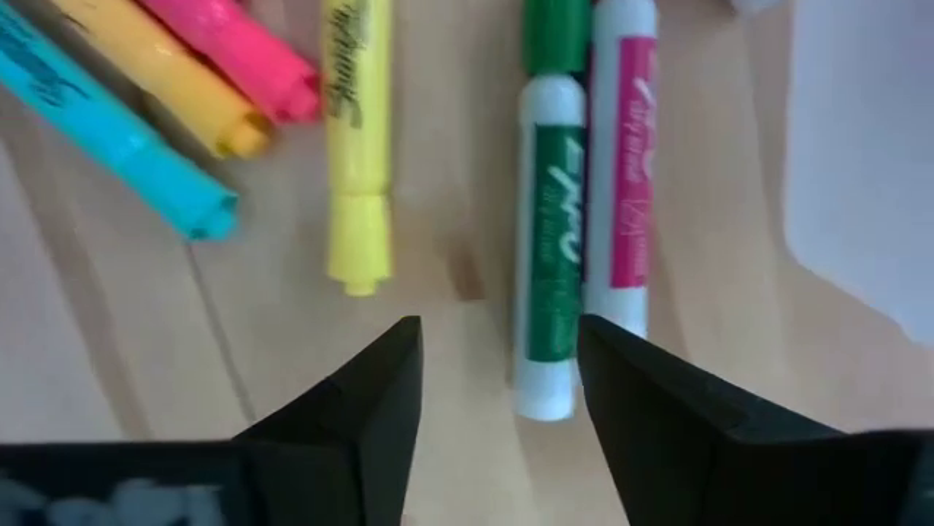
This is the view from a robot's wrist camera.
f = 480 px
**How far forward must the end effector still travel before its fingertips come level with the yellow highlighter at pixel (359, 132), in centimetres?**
3.1 cm

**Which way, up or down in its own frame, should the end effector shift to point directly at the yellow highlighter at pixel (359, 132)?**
up

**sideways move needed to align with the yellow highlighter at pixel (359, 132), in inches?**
left 1.5 in

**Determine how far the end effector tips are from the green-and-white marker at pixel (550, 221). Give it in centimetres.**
3.4 cm

